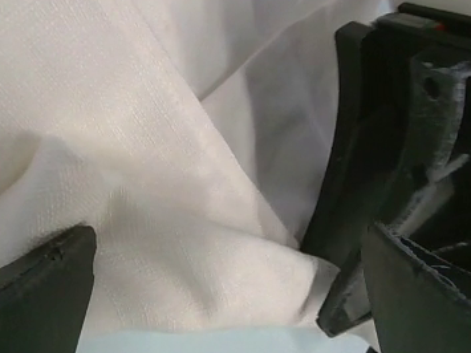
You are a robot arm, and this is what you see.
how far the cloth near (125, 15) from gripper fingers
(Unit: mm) 75 mm
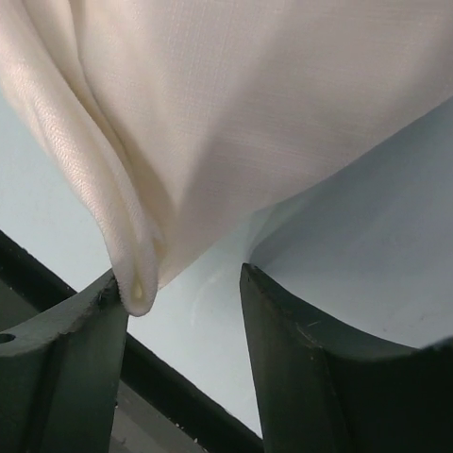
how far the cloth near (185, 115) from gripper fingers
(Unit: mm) 61 mm
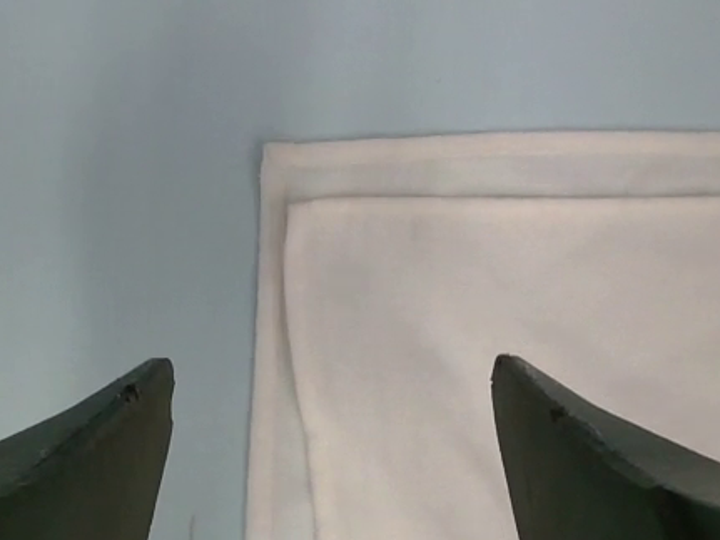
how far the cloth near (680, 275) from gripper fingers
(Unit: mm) 212 mm
